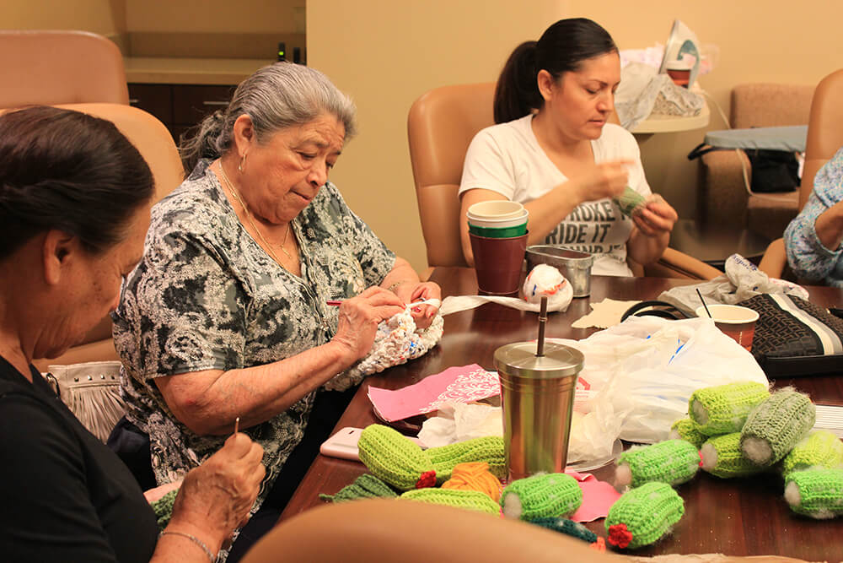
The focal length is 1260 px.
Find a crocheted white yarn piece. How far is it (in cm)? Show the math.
Location: (390, 348)
Edges: (325, 388), (441, 316)
Size in the image = sqrt((441 - 325)^2 + (388 - 316)^2) = 137 px
Actual size: about 21.8 cm
Distance = focal length * actual size / size in the image = 1260 * 21.8 / 137 = 200.5 cm
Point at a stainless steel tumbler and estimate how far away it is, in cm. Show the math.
Location: (537, 404)
Edges: (532, 473), (535, 343)
Size in the image = sqrt((535 - 532)^2 + (473 - 343)^2) = 130 px
Actual size: about 16.2 cm
Distance = focal length * actual size / size in the image = 1260 * 16.2 / 130 = 157.0 cm
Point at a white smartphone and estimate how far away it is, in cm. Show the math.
Location: (347, 444)
Edges: (319, 446), (420, 440)
Size in the image = sqrt((420 - 319)^2 + (446 - 440)^2) = 101 px
Actual size: about 13.6 cm
Distance = focal length * actual size / size in the image = 1260 * 13.6 / 101 = 169.7 cm
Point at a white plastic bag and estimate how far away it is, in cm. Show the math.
Location: (651, 377)
Edges: (582, 411), (730, 338)
Size in the image = sqrt((730 - 582)^2 + (411 - 338)^2) = 165 px
Actual size: about 23.3 cm
Distance = focal length * actual size / size in the image = 1260 * 23.3 / 165 = 177.9 cm
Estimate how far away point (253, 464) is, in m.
1.687
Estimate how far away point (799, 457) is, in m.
1.559
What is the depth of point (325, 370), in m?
2.017
